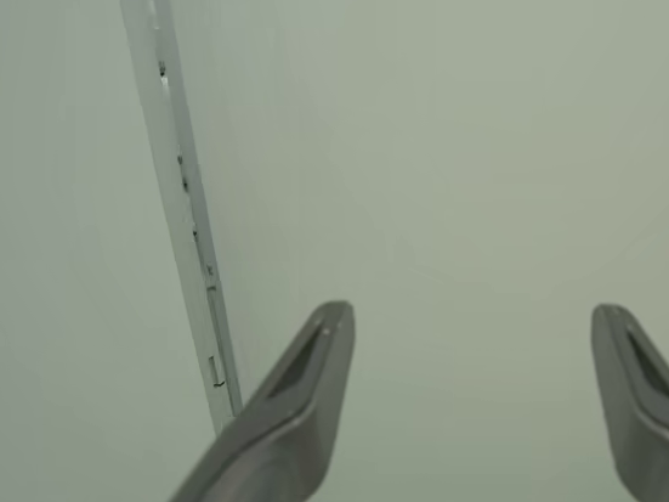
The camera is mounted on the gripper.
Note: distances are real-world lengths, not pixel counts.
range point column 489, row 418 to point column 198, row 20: 60.1 cm
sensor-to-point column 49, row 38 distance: 56.0 cm
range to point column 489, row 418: 70.4 cm
